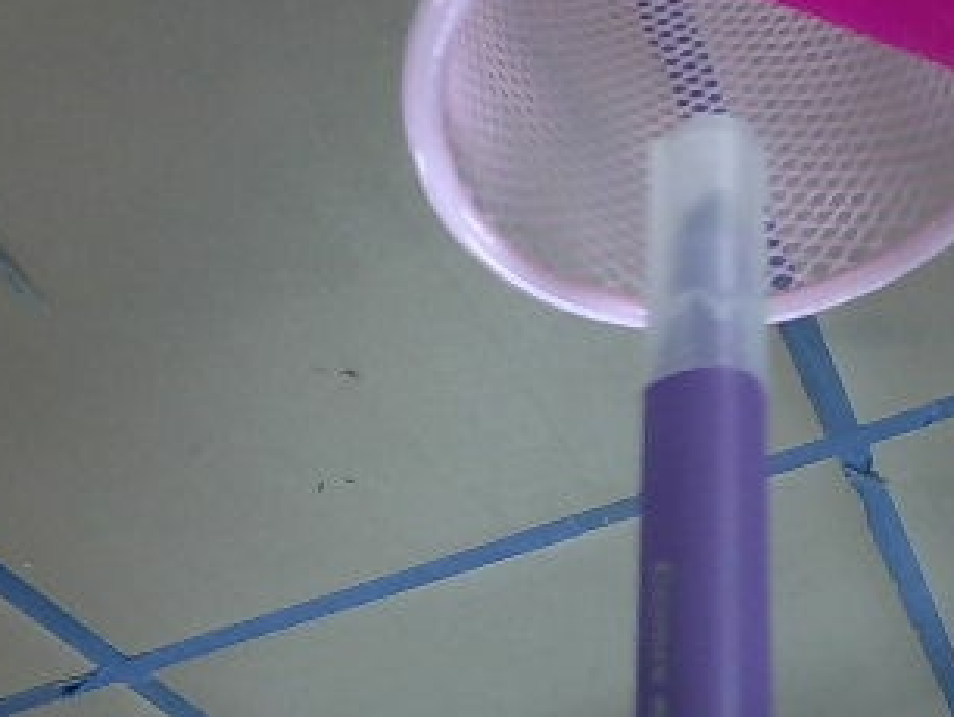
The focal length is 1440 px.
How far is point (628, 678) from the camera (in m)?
0.51
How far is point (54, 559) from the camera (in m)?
0.41
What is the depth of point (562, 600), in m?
0.46
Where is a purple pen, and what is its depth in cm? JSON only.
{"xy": [703, 319], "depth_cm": 16.7}
